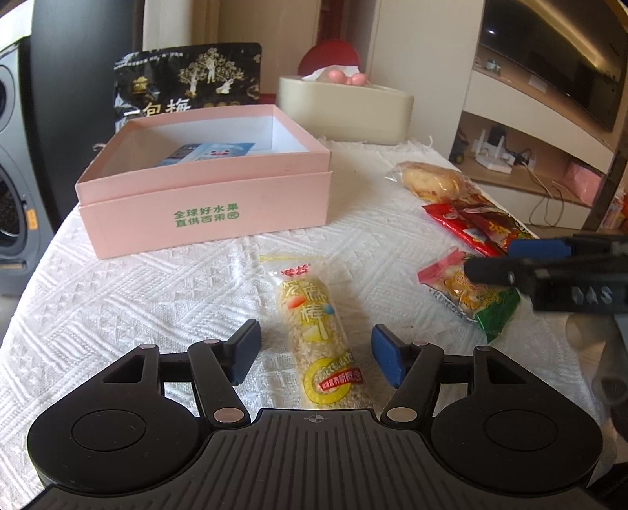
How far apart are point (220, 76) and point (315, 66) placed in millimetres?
429

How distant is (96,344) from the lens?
0.137m

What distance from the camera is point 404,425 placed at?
0.058m

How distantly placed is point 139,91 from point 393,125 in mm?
426

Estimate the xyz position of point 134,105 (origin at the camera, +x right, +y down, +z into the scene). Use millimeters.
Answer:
(-278, -235, 347)

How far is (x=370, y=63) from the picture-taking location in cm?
86.6

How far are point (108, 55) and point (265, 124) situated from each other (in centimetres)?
40.0

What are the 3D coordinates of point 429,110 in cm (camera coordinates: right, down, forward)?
(45.5, -58.3, 99.8)

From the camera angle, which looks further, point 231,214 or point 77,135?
point 77,135

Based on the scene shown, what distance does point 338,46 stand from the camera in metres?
0.633

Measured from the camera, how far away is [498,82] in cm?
93.7

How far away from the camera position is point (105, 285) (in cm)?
17.4

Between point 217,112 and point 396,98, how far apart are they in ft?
0.959

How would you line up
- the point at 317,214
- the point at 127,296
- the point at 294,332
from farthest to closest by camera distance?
the point at 317,214
the point at 127,296
the point at 294,332

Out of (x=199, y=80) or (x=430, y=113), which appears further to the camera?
(x=430, y=113)

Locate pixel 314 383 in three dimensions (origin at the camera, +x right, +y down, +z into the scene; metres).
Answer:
(0.000, 0.056, 0.123)

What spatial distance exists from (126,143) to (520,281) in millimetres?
392

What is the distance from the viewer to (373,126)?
1.492ft

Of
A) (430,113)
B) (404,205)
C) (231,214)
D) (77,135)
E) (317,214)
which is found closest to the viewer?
(231,214)

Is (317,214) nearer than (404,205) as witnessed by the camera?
Yes

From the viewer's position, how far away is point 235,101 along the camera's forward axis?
39.2cm

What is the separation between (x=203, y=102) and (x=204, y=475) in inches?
18.13

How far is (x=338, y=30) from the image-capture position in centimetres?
98.3
